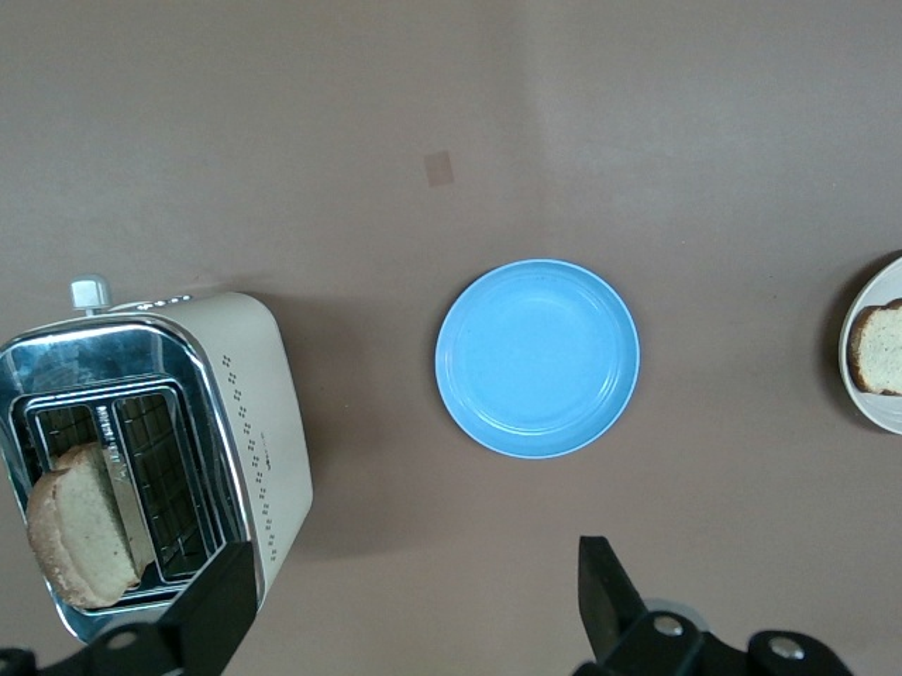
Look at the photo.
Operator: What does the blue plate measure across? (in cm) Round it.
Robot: 20 centimetres
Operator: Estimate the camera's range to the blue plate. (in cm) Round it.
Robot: 54 centimetres
